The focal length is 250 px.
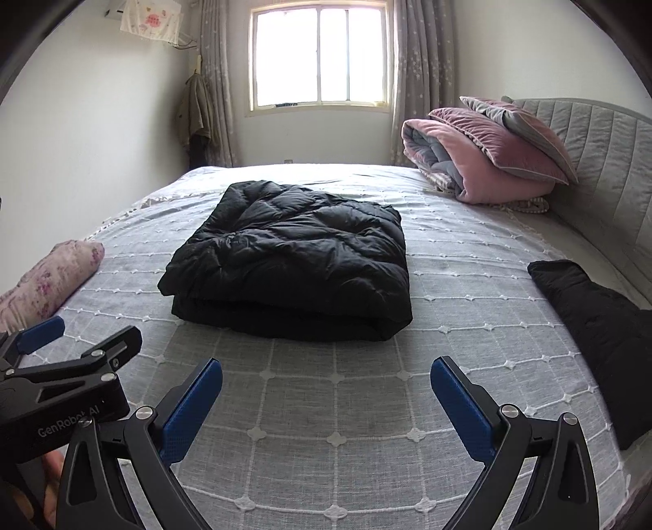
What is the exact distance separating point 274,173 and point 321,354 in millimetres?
1133

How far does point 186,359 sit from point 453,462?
12.17 inches

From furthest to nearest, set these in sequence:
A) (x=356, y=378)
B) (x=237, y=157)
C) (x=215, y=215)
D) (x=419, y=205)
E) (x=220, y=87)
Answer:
1. (x=237, y=157)
2. (x=220, y=87)
3. (x=419, y=205)
4. (x=215, y=215)
5. (x=356, y=378)

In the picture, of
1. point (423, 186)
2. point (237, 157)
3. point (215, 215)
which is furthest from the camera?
point (237, 157)

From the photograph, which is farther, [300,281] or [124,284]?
[124,284]

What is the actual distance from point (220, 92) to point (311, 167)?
1.568 metres

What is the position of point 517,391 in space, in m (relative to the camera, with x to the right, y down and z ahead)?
(0.220, 0.123, 0.212)

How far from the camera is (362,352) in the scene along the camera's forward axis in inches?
11.09

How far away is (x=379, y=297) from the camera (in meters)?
0.254

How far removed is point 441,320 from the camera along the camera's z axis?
1.047 feet

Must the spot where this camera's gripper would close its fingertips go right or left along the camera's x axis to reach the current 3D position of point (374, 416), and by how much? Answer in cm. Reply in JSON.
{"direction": "right", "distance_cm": 4.3}

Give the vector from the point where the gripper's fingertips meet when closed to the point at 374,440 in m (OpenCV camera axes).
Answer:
(0.041, 0.101, 0.064)

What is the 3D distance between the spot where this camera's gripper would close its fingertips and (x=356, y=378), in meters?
0.139

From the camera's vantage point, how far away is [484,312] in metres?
0.328

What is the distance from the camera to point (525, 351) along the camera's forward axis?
0.259 meters

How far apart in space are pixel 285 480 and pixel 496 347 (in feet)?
0.957

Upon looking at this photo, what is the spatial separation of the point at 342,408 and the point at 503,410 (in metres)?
0.181

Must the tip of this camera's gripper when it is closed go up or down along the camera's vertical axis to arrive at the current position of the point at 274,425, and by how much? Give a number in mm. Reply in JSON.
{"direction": "down", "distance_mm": 93}

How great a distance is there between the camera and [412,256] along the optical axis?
47.0cm

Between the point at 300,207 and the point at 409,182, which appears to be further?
the point at 409,182

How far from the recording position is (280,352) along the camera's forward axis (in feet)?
0.921

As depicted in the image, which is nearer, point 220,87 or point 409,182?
point 409,182

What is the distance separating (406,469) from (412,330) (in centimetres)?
17.9

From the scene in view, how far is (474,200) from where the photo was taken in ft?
2.549

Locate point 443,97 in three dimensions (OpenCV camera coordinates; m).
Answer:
(1.138, -1.860, 1.762)

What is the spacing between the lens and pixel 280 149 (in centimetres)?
226.5

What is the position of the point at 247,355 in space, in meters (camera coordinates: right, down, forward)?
(-0.094, 0.080, 0.276)
